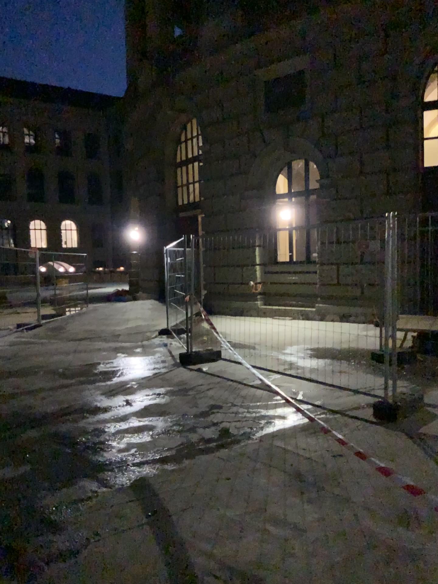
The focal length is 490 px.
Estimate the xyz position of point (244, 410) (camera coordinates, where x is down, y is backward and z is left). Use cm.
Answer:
(125, -486, -26)

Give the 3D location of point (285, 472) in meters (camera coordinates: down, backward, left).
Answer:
(1.32, -3.43, -0.47)

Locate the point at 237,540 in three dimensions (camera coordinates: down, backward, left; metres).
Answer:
(1.35, -2.57, -0.10)

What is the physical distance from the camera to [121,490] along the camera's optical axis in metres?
3.16

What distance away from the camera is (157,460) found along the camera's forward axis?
364cm

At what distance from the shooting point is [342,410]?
4750 millimetres

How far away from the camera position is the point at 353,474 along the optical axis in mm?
3377

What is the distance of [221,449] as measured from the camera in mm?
3873

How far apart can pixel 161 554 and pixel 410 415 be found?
2.93 metres

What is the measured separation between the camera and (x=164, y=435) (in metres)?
4.18

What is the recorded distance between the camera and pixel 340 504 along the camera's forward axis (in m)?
2.94

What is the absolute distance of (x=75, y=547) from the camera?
2.53 metres

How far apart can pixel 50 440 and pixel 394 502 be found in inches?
107

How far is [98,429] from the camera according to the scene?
434 cm
